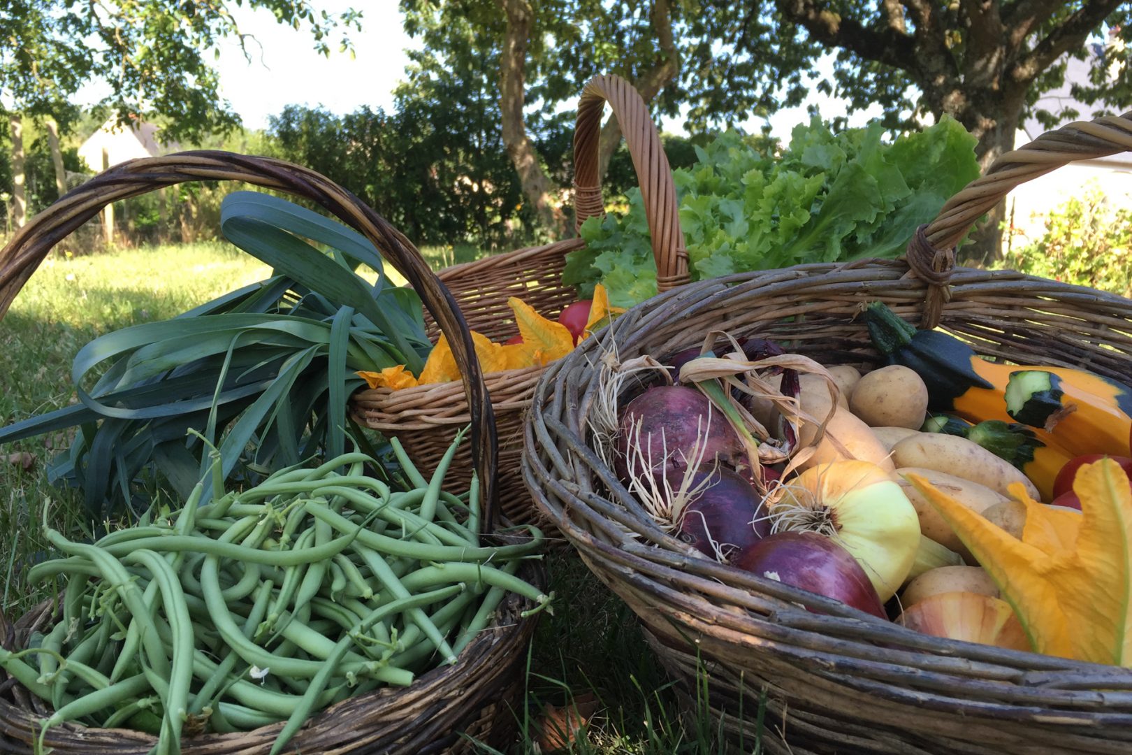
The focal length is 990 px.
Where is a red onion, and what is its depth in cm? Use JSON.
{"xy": [812, 568], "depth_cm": 47.3}
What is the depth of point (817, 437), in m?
0.58
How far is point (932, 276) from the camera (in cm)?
69.9
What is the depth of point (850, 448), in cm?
58.4
